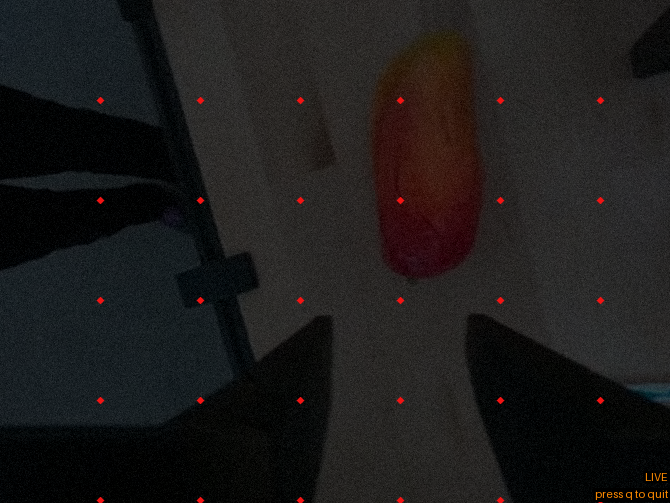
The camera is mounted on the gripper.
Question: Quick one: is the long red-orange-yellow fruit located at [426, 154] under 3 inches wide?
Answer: Yes

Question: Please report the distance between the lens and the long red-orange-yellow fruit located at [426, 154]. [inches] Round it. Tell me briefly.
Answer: Roughly 8 inches from the viewpoint.

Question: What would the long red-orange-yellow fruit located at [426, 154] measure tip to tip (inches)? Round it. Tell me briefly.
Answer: 4 inches or so.

